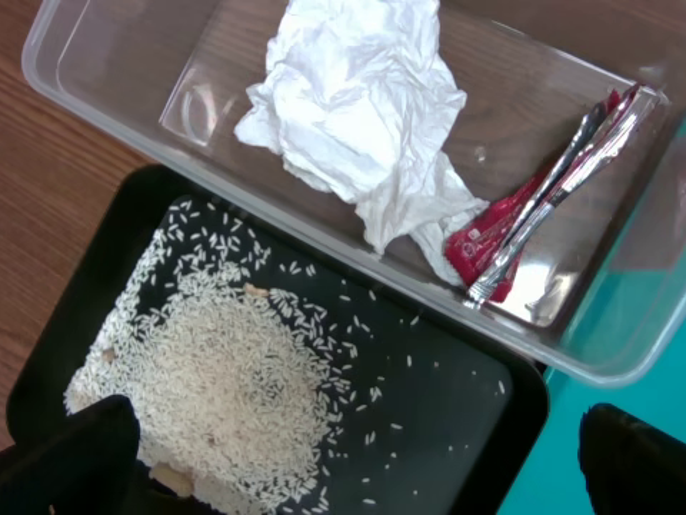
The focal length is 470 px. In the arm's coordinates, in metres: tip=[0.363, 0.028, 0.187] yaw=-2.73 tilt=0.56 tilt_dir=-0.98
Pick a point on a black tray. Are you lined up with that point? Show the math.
Black tray: pixel (460, 429)
Spot straight below the gripper: (395, 344)
Offset right in the image ≈ 0.039 m
Offset up in the image ≈ -0.051 m
Image right, in the arm's axes = (cos(yaw), sin(yaw)) = (cos(-2.73), sin(-2.73)) = (-0.916, -0.400)
Image up, in the arm's axes = (-sin(yaw), cos(yaw)) = (0.400, -0.916)
Move = offset right * image right + offset up * image up = 0.039 * (-0.916, -0.400) + (-0.051) * (0.400, -0.916) = (-0.056, 0.031) m
New position = tip + move = (0.363, 0.028) + (-0.056, 0.031) = (0.307, 0.059) m
Length of the move = sqrt((-0.056)^2 + 0.031^2) = 0.064 m
Lined up (within 0.02 m)? 0.064 >= 0.02, so no
